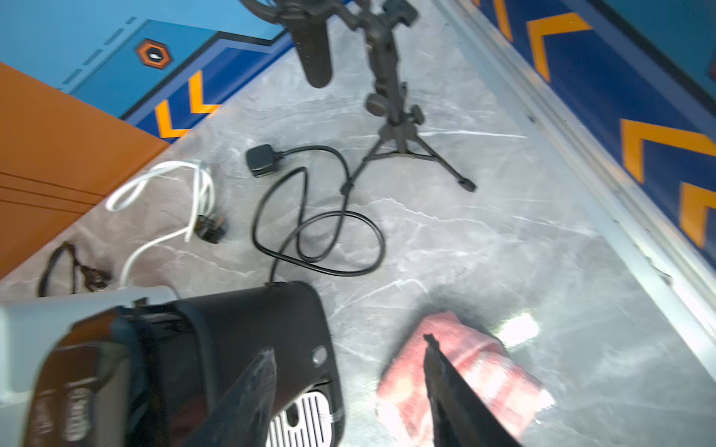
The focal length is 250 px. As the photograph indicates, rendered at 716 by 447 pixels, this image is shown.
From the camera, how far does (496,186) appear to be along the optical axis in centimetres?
31.6

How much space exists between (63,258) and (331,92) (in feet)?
2.21

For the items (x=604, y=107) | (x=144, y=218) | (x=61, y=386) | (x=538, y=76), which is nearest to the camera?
(x=61, y=386)

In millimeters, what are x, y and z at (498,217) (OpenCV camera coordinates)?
(183, -1, 309)

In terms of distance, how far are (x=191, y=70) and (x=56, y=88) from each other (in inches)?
7.31

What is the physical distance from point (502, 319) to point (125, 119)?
672 mm

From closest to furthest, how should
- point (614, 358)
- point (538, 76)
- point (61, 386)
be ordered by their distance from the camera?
point (61, 386), point (614, 358), point (538, 76)

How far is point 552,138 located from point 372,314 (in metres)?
0.31

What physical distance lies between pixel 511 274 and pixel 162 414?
0.34 meters

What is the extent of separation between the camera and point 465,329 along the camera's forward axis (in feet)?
0.85

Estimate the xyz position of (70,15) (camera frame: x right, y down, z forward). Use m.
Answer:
(-0.364, -0.246, 0.325)

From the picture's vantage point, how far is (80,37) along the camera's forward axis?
0.35 metres

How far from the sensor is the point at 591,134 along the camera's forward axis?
1.060ft

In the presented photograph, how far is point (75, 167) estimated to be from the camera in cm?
48.8

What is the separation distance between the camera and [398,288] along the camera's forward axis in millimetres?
329

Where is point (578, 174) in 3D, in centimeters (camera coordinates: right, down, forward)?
(27.6, -5.0, 30.2)

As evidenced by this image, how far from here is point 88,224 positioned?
1.795 feet

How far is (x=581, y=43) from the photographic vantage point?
279 mm

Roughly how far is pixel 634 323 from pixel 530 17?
1.166ft

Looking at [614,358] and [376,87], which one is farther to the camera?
[614,358]

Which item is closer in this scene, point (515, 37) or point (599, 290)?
point (599, 290)

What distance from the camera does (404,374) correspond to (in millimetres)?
276
